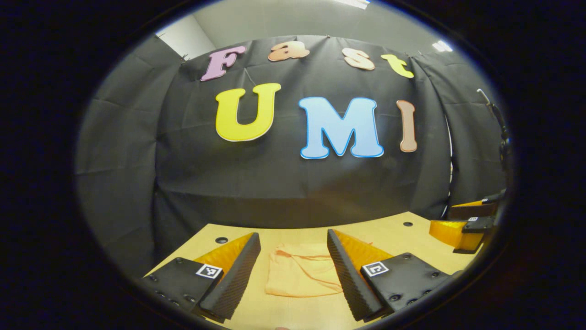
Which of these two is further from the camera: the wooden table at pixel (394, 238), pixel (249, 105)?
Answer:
pixel (249, 105)
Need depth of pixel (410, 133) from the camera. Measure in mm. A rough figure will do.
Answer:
619 mm
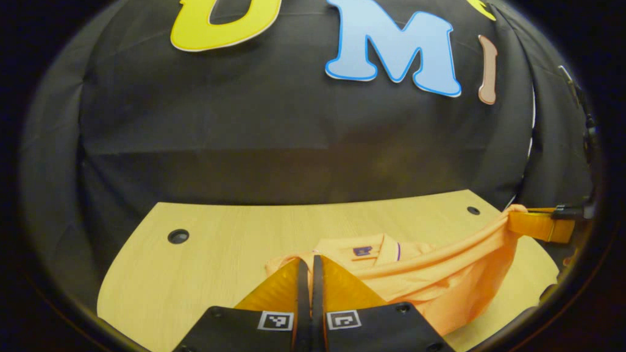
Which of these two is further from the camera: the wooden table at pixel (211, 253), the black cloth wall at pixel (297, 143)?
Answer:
the black cloth wall
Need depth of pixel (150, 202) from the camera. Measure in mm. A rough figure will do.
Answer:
472 mm
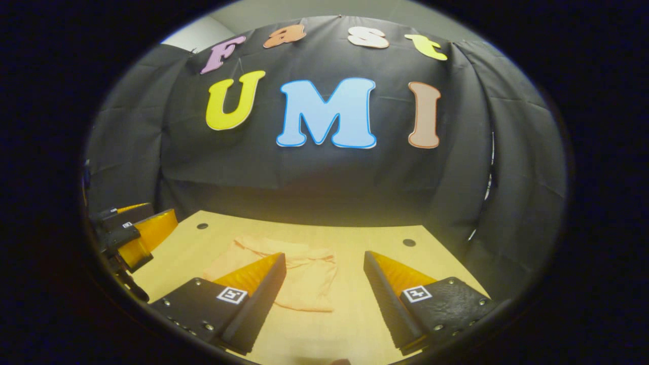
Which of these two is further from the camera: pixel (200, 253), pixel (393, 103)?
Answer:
pixel (393, 103)
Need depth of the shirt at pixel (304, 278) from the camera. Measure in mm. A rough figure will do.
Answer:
357 mm
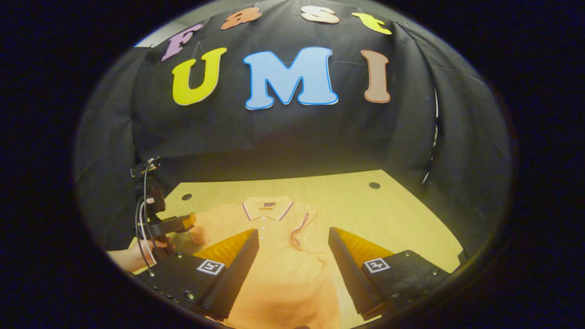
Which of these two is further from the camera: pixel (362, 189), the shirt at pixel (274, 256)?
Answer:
pixel (362, 189)
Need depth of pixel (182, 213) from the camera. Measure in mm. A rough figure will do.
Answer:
418 mm
